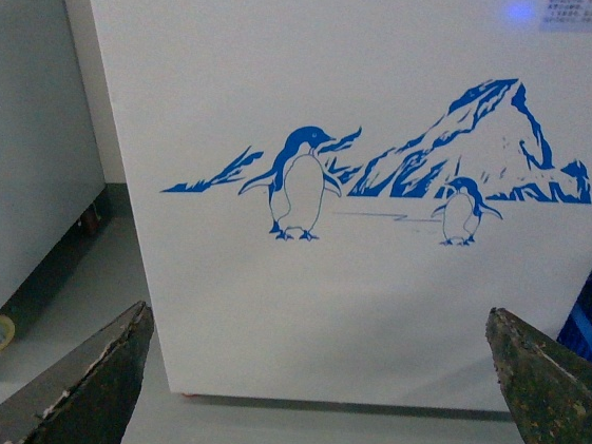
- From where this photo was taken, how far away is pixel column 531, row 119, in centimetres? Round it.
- 37cm
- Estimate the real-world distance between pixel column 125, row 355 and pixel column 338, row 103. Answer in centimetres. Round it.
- 32cm
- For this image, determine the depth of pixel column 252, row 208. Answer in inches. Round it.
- 16in
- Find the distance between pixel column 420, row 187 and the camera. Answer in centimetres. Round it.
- 40cm
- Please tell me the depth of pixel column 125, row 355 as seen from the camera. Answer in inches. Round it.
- 3in
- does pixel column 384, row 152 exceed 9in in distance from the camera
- yep
